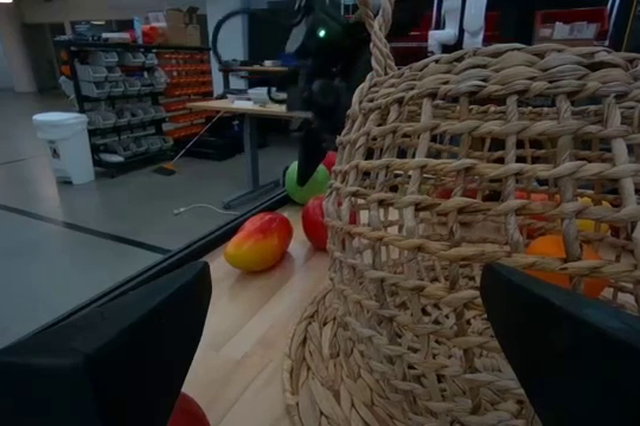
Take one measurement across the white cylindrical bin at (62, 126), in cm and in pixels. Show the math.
Actual span ≈ 51.4 cm
Edges: (59, 113), (68, 180)
Span in pixels = √((68 − 59)² + (180 − 113)²) = 68 px
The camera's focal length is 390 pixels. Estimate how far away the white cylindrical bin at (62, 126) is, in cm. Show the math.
Distance = focal length × actual span ÷ span in pixels = 390 × 51.4 ÷ 68 = 294.8 cm
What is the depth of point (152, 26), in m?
3.540
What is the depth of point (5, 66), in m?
4.991
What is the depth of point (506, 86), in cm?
15.0
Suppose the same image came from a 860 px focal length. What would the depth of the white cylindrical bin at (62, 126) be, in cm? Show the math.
Distance = focal length × actual span ÷ span in pixels = 860 × 51.4 ÷ 68 = 650.1 cm
